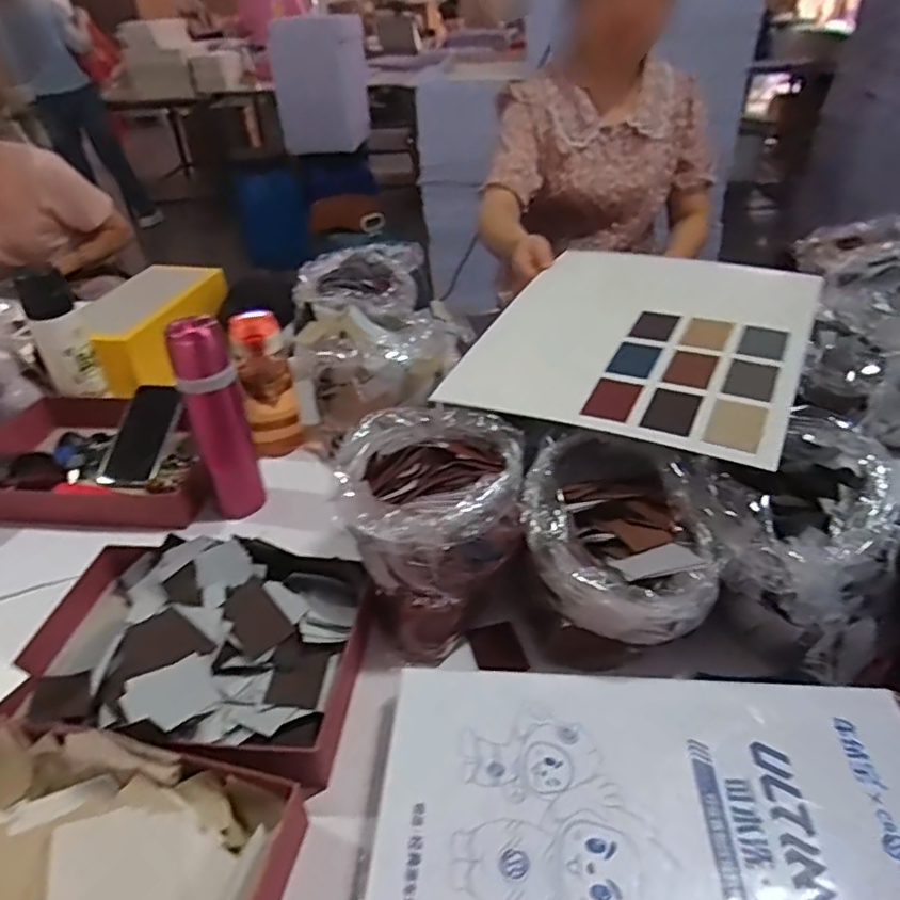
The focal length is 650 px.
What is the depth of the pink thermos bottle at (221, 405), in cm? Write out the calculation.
Edge pixels: (186, 317), (244, 518)
Real span ≈ 24.6 cm
Span in pixels = sqrt((244 - 186)^2 + (518 - 317)^2) = 209 px
Distance from the camera = focal length * real span / span in pixels = 650 * 24.6 / 209 = 76.5 cm
